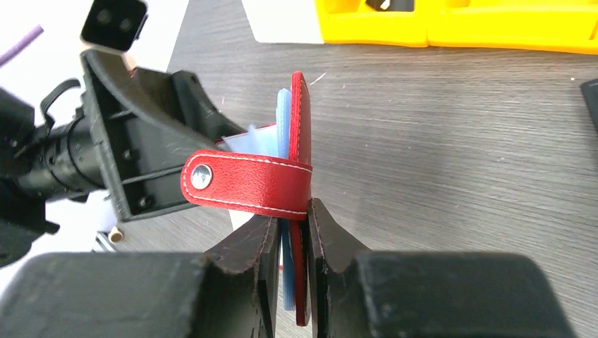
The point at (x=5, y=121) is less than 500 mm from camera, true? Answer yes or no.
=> Yes.
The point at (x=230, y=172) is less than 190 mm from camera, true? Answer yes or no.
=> Yes.
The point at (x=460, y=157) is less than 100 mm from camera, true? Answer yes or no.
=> No.
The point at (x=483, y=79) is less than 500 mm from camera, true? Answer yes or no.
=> Yes.
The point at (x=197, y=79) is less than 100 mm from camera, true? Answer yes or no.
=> No.
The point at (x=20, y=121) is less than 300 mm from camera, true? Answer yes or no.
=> Yes.
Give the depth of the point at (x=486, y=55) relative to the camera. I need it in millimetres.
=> 256
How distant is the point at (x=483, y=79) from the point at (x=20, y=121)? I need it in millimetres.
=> 350
